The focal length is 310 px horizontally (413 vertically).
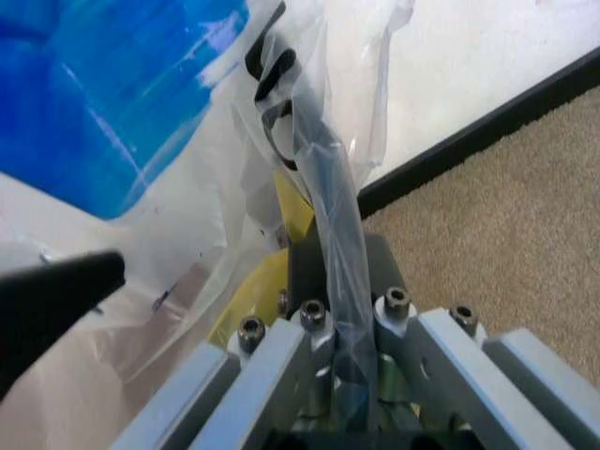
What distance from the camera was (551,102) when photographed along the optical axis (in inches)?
18.07

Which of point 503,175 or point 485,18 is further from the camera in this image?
point 503,175

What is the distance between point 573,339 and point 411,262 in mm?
199

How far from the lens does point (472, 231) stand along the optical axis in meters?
0.452

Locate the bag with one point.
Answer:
(327, 207)

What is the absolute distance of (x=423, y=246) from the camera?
1.573 feet

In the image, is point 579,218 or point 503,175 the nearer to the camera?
point 579,218

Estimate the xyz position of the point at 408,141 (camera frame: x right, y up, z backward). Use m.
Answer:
(0.174, 0.103, -0.476)

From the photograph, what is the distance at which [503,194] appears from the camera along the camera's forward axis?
1.483 feet

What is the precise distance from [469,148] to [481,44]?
0.127m

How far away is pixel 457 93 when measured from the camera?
0.440 meters

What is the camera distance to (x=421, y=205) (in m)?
0.509

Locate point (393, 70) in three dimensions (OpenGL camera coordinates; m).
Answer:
(0.130, 0.160, -0.409)

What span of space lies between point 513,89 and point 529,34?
62 millimetres

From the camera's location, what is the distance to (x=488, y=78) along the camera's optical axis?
43.2 centimetres

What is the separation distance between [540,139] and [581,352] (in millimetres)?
245

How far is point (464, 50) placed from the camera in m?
0.405
